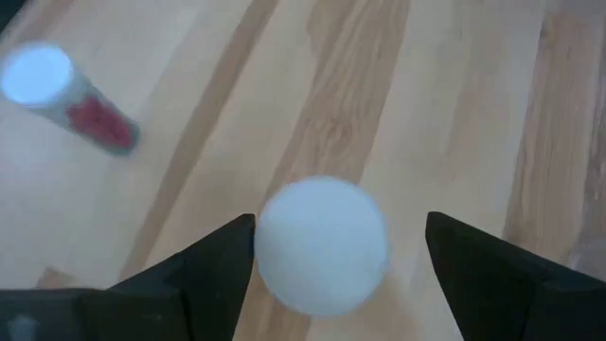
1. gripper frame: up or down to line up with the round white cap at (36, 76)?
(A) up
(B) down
A
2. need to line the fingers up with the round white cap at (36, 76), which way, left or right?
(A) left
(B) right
A
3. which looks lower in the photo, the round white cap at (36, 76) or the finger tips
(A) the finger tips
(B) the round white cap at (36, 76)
A
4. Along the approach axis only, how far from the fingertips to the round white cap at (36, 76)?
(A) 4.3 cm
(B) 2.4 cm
B
